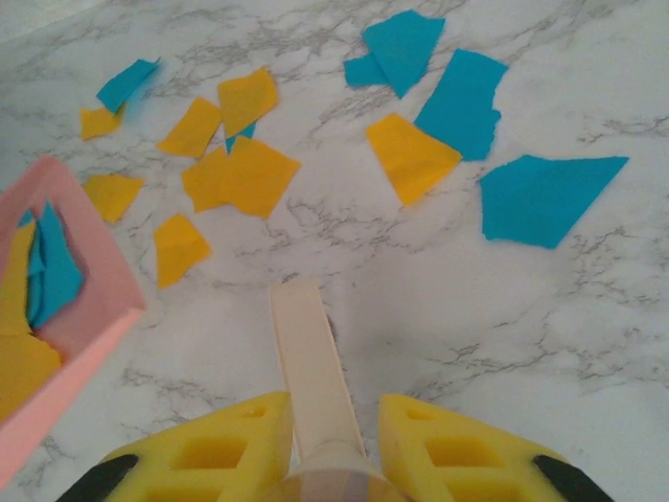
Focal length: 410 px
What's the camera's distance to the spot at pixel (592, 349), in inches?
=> 9.2 inches
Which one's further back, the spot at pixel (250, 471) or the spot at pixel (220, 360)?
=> The spot at pixel (220, 360)
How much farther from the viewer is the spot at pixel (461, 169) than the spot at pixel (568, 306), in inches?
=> 1.9 inches
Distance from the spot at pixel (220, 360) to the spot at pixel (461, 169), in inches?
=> 8.7 inches
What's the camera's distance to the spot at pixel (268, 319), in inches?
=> 11.6 inches
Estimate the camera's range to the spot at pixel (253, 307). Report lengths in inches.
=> 11.8 inches
